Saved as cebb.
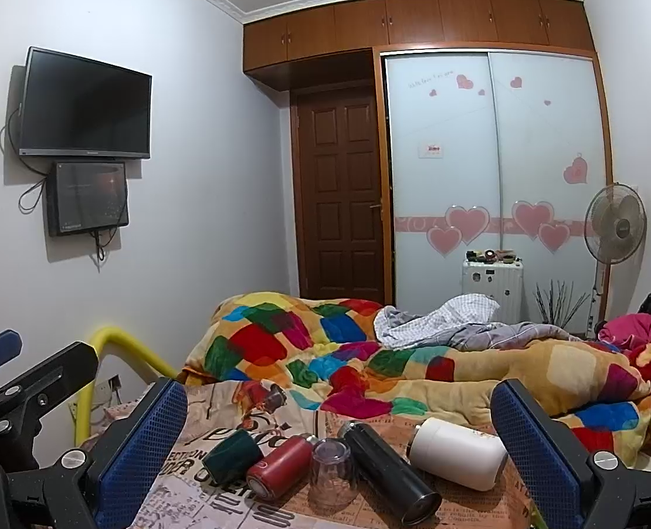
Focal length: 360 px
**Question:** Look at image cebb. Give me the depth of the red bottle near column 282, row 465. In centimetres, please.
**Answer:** Around 45.5 cm.

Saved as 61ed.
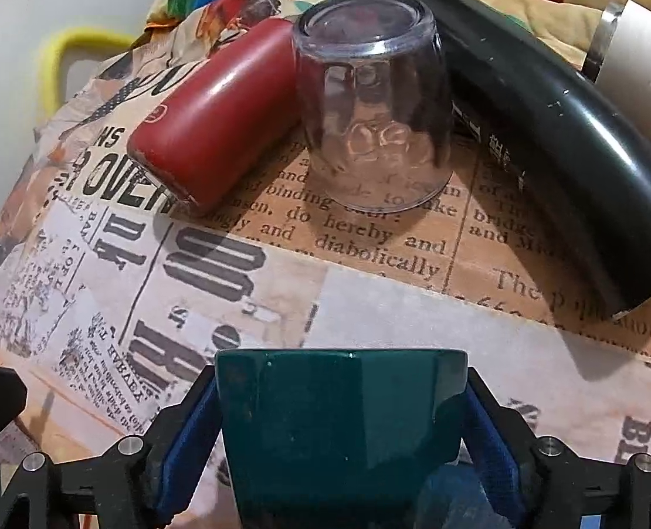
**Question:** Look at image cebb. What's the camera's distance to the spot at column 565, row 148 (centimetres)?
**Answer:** Around 184.2 cm.

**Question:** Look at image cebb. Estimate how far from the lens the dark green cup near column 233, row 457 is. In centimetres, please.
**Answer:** Around 48.0 cm.

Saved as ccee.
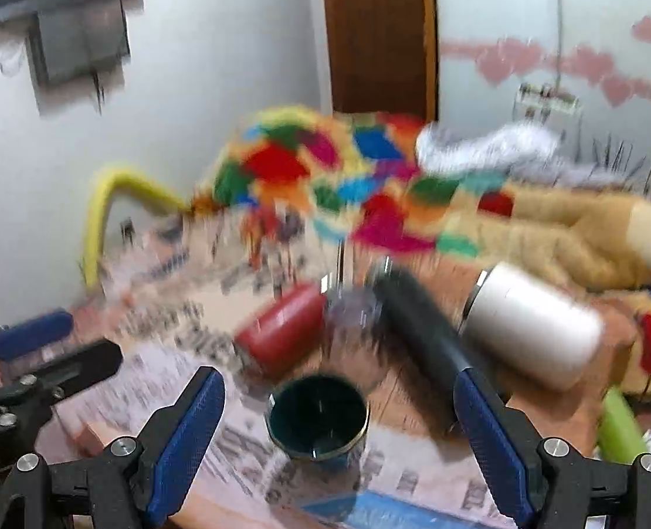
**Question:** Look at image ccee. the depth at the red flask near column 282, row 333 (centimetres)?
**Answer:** Around 35.3 cm.

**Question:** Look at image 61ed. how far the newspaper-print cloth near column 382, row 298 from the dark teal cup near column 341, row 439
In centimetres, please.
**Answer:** Around 8.1 cm.

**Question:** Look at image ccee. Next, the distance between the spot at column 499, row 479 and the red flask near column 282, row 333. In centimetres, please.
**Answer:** Around 29.9 cm.

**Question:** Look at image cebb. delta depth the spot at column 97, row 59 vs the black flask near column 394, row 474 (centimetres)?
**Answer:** Around 80.0 cm.

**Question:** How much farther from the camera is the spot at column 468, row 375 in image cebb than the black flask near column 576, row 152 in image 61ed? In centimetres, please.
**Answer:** 74.8 cm.

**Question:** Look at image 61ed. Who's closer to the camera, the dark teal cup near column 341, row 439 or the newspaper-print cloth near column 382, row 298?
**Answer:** The dark teal cup.

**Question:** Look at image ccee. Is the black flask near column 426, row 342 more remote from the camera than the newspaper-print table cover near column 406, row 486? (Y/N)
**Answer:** Y.

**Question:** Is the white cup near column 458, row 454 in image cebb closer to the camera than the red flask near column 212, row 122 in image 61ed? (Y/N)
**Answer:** N.

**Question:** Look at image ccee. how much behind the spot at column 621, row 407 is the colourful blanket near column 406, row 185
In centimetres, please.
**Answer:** Around 59.4 cm.

